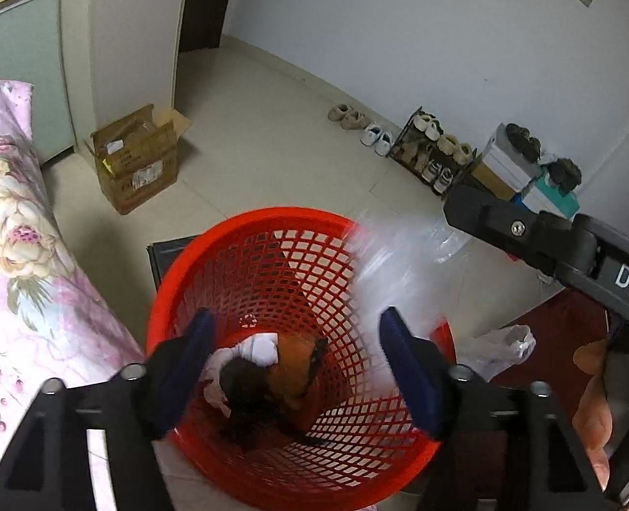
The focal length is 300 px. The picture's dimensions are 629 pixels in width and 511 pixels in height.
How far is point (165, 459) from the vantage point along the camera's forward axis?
10.1cm

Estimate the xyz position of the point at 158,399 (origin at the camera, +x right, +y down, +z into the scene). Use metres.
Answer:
(-0.041, 0.040, 0.067)

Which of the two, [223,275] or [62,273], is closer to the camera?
[62,273]

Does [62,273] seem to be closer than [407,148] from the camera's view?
Yes

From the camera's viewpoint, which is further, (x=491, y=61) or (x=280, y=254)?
(x=491, y=61)

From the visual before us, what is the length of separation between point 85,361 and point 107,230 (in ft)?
3.008

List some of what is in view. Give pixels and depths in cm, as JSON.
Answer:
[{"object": "red basket", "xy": [295, 490], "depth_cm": 12.9}]

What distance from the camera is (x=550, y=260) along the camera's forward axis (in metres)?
0.080

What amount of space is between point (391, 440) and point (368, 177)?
133.1cm

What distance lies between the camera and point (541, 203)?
1216 mm

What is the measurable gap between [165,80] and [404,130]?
1.162m

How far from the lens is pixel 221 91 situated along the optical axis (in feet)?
4.687

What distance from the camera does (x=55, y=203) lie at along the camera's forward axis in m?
0.770

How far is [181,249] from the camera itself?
1.194ft

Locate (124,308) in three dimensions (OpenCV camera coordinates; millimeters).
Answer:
(-538, 161, 727)

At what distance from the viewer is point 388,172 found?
148.0 centimetres

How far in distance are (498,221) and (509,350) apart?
1.784ft

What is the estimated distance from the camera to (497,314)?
3.985 ft
